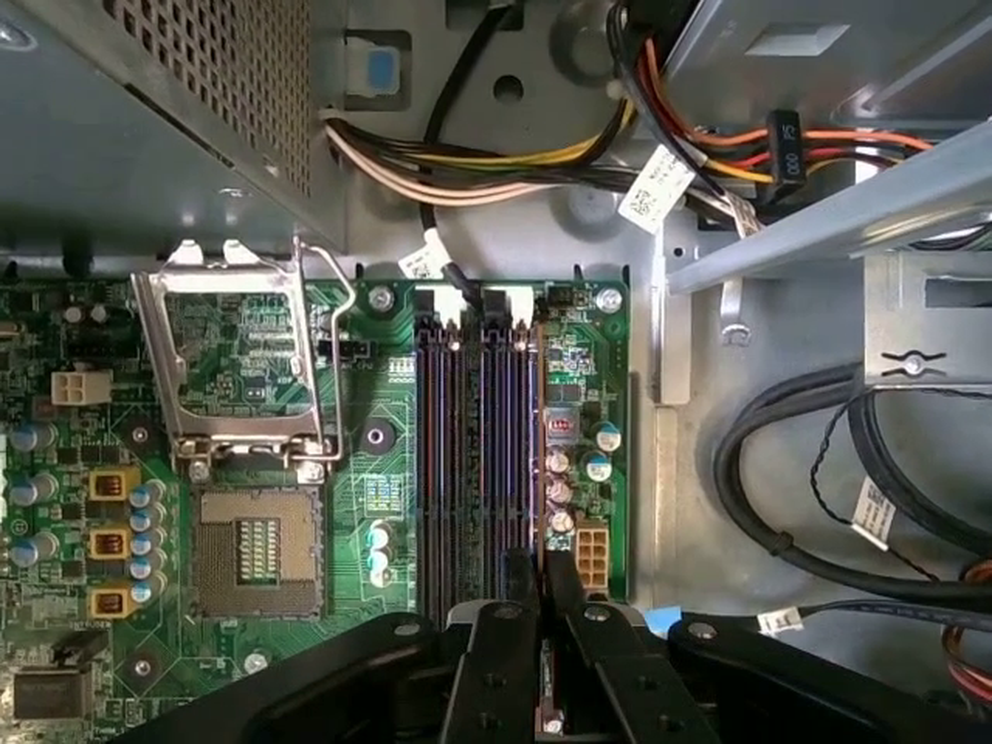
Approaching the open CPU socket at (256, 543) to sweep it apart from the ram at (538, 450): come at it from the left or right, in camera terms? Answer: Right
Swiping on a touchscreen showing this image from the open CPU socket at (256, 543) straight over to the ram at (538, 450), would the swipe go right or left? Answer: Right
